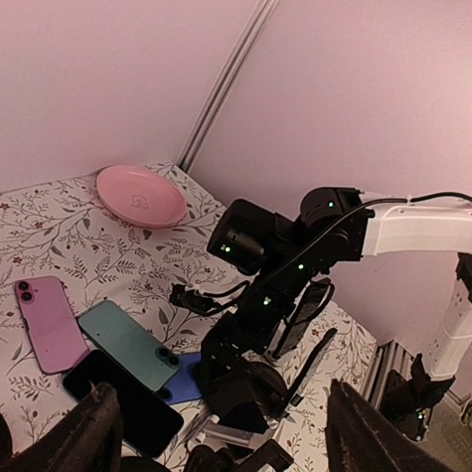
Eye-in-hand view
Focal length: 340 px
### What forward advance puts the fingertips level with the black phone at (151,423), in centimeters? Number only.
15.6

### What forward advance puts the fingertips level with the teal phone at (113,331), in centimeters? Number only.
26.7

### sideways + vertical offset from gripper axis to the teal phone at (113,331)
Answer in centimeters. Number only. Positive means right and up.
(-14.8, -22.2)

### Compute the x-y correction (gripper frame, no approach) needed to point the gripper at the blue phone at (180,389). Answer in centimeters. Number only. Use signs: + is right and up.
(-5.6, -28.1)

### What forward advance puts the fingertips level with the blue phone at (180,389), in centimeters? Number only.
22.1

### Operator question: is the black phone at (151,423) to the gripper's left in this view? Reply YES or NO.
YES.

